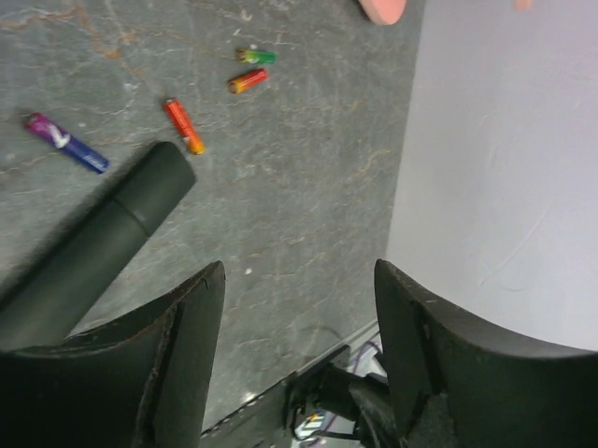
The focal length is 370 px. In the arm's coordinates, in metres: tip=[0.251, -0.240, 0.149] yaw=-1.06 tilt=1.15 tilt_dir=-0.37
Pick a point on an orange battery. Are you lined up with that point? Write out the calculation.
Orange battery: at (173, 106)
Spot straight below the gripper: (109, 232)
Error right in the picture: about 0.058 m
Error up in the picture: about 0.073 m
Picture right, in the arm's axes = (cos(yaw), sin(yaw)) = (cos(-1.06), sin(-1.06)) = (0.489, -0.872)
Picture up, in the arm's axes = (-sin(yaw), cos(yaw)) = (0.872, 0.489)
Move = error right * picture right + error up * picture up = 0.058 * (0.489, -0.872) + 0.073 * (0.872, 0.489) = (0.092, -0.015) m
Goal = tip + move = (0.251, -0.240) + (0.092, -0.015) = (0.343, -0.255) m
Distance to move = sqrt(0.092^2 + (-0.015)^2) = 0.093 m
Lined up (within 0.02 m)? 0.093 >= 0.02, so no
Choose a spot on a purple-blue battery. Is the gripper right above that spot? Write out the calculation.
Purple-blue battery: at (47, 130)
Spot straight below the gripper: (109, 232)
Error right in the picture: about -0.022 m
Error up in the picture: about 0.058 m
Picture right, in the arm's axes = (cos(yaw), sin(yaw)) = (cos(-1.06), sin(-1.06)) = (0.489, -0.872)
Picture up, in the arm's axes = (-sin(yaw), cos(yaw)) = (0.872, 0.489)
Move = error right * picture right + error up * picture up = -0.022 * (0.489, -0.872) + 0.058 * (0.872, 0.489) = (0.040, 0.048) m
Goal = tip + move = (0.251, -0.240) + (0.040, 0.048) = (0.291, -0.192) m
Distance to move = sqrt(0.040^2 + 0.048^2) = 0.062 m
Lined up (within 0.02 m)? 0.062 >= 0.02, so no
